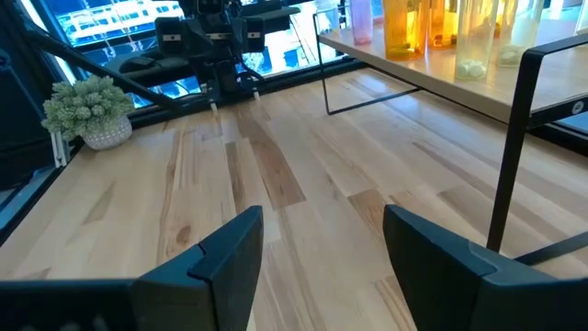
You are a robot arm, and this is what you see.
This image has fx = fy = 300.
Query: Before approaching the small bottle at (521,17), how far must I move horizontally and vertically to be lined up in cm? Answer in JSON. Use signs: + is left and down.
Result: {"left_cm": -17.1, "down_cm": -8.6}
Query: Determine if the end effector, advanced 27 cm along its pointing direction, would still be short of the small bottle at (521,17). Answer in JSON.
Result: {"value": false}
